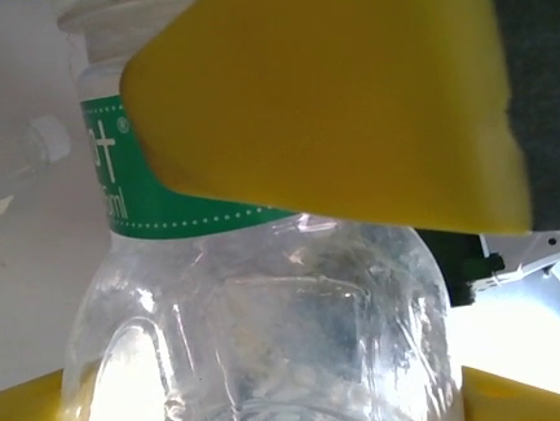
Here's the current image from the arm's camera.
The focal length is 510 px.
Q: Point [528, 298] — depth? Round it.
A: 0.66 m.
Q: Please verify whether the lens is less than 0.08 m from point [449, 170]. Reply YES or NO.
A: YES.
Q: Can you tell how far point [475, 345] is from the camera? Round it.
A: 0.57 m.
